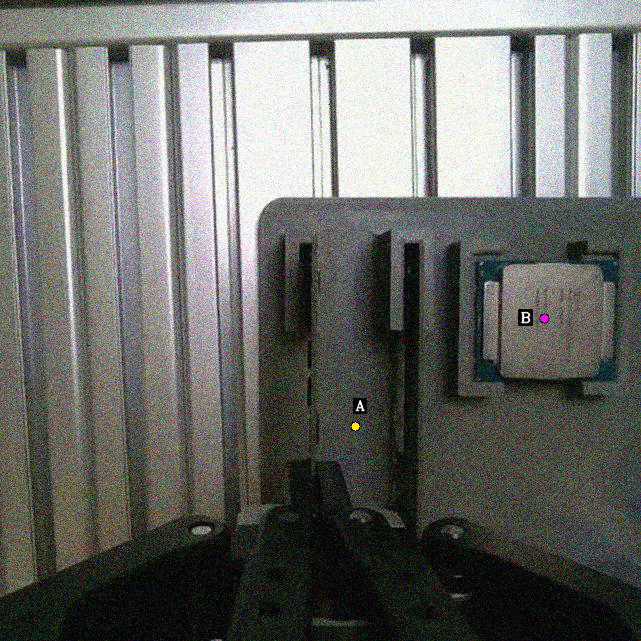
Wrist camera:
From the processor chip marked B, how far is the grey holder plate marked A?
8.0 centimeters
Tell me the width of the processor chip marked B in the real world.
5.1 centimeters
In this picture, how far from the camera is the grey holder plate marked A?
20.5 centimeters
